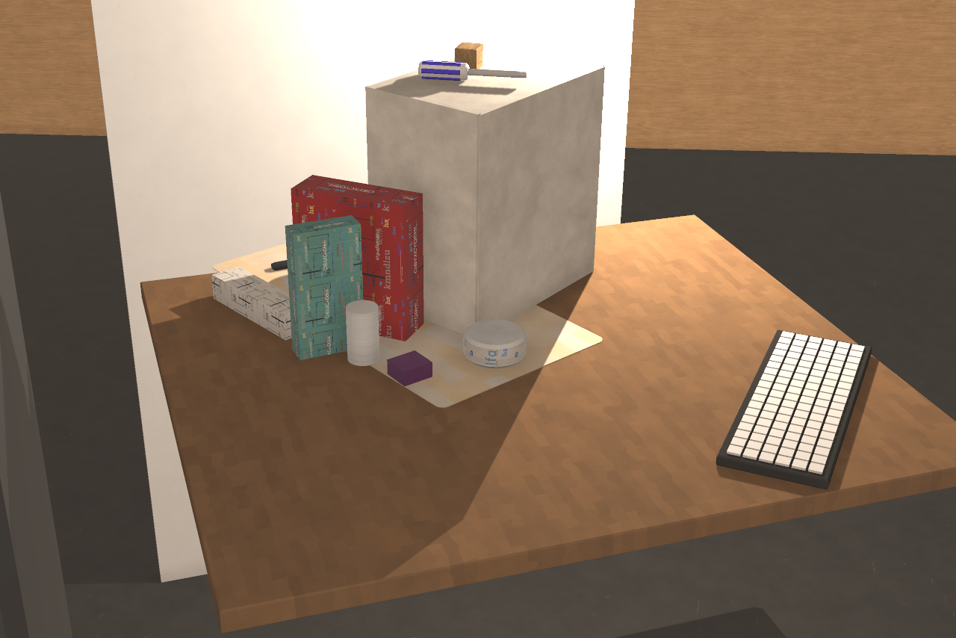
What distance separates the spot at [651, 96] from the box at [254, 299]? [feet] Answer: That's roughly 11 ft.
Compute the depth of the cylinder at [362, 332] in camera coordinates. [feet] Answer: 6 ft or so.
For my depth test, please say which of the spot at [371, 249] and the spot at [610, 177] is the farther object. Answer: It would be the spot at [610, 177].
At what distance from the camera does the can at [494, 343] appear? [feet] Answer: Looks like 6 ft.
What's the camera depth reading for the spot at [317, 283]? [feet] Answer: Around 6 ft.
